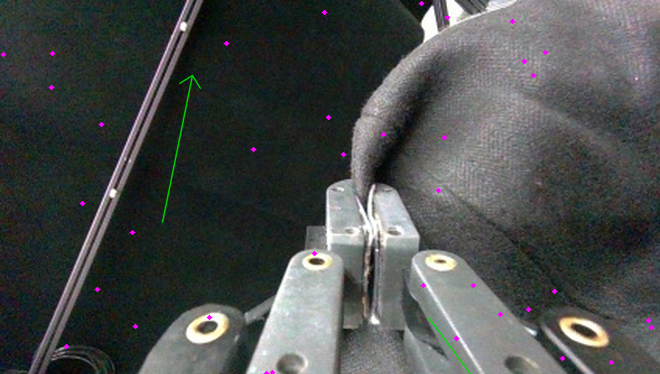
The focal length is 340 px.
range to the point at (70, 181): 97 cm.
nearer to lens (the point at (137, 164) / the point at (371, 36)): The point at (137, 164).
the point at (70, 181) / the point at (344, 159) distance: 92 cm.
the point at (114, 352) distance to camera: 117 cm.
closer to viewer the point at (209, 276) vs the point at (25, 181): The point at (25, 181).
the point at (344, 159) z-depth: 139 cm.
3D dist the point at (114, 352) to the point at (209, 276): 40 cm.
